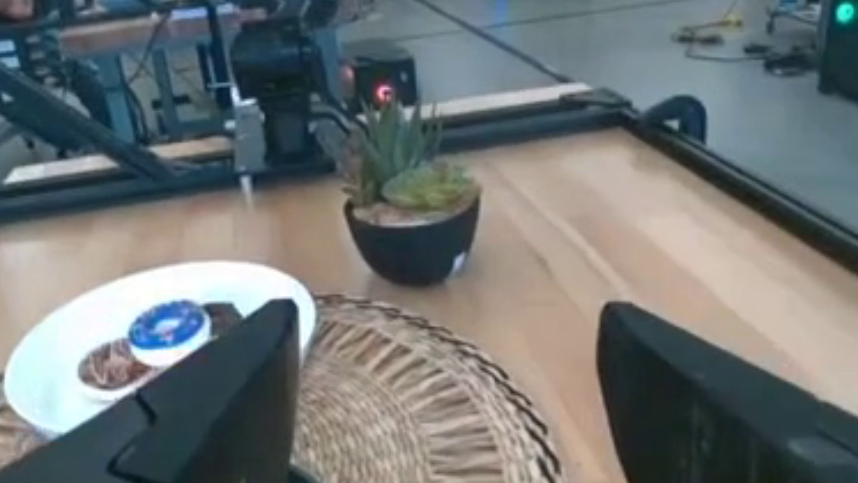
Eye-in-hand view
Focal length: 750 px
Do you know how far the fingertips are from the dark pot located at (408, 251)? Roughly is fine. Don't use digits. Forty-three centimetres.
